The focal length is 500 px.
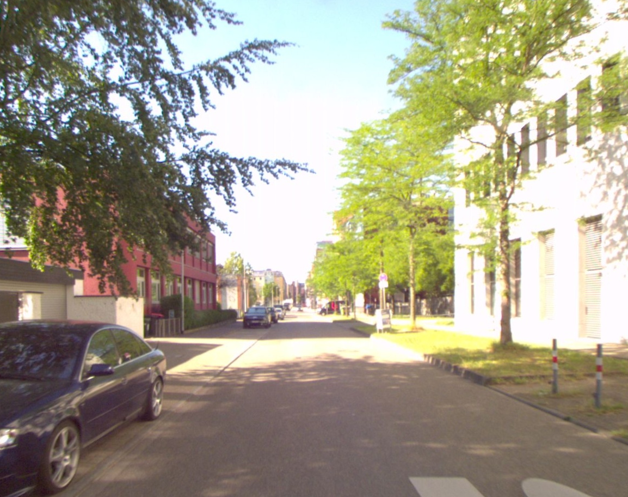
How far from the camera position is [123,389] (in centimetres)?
550

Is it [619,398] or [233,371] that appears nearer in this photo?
[619,398]

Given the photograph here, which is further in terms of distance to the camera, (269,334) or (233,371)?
(269,334)

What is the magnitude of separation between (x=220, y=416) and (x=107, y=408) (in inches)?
106

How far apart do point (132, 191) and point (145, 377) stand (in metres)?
2.47

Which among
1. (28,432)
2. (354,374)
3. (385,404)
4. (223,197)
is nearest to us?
(28,432)

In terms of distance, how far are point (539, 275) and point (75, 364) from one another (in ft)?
66.4

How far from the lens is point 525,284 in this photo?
2274 centimetres

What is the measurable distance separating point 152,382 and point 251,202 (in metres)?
4.09

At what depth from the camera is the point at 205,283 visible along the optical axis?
146 ft

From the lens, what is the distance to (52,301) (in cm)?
1607

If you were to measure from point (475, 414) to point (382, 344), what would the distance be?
1368 centimetres

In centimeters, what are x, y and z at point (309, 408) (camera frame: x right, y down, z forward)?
(-11, 276, 821)

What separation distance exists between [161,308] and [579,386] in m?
24.1

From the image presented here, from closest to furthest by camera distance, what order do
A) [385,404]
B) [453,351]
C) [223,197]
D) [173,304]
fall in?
[385,404] < [223,197] < [453,351] < [173,304]

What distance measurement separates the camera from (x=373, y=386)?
10491mm

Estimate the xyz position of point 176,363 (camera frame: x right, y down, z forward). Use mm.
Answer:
(-4072, 3376, 13965)

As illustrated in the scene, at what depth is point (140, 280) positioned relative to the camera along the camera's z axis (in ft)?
83.7

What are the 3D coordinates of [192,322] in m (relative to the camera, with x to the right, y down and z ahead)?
(-7.27, 4.44, 28.52)

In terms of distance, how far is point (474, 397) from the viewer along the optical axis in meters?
9.61

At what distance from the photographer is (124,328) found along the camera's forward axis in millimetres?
17628

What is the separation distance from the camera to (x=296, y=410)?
26.6 ft

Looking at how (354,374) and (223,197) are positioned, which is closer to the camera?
(223,197)
